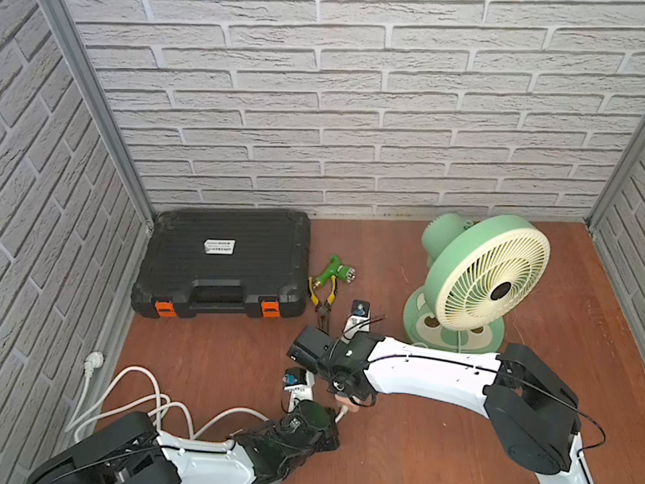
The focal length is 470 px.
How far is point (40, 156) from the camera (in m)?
0.835
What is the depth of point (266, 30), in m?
0.892
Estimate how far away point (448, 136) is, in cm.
108.4
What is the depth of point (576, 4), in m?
0.857
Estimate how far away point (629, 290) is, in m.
1.122
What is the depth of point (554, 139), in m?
1.086
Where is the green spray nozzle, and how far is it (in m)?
(335, 267), 1.094 m
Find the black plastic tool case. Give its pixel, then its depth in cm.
(205, 262), 105.8 cm
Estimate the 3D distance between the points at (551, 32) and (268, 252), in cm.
72.9
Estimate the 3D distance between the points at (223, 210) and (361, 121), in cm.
44.3
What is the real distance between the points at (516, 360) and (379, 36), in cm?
67.4
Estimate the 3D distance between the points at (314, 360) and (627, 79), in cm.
86.1
